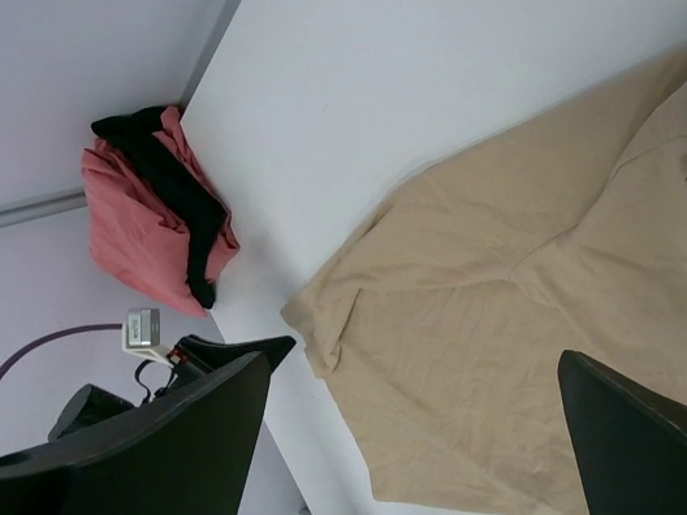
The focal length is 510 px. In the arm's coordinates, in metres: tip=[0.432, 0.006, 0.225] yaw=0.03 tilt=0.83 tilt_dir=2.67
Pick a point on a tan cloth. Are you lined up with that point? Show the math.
Tan cloth: pixel (578, 232)
Where the gripper would land if lowered vertically: (660, 205)
Offset right in the image ≈ -0.050 m
Offset up in the image ≈ -0.033 m
Image right, in the arm's axes = (cos(yaw), sin(yaw)) = (cos(0.03), sin(0.03)) = (1.000, 0.030)
Image up, in the arm's axes = (-sin(yaw), cos(yaw)) = (-0.030, 1.000)
Move = offset right × image right + offset up × image up = -0.050 × (1.000, 0.030) + (-0.033) × (-0.030, 1.000) = (-0.049, -0.035) m
New position = tip + move = (0.432, 0.006) + (-0.049, -0.035) = (0.383, -0.029) m
Distance to move = √((-0.049)² + (-0.035)²) = 0.060 m
Lined up (within 0.02 m)? 0.060 ≥ 0.02, so no
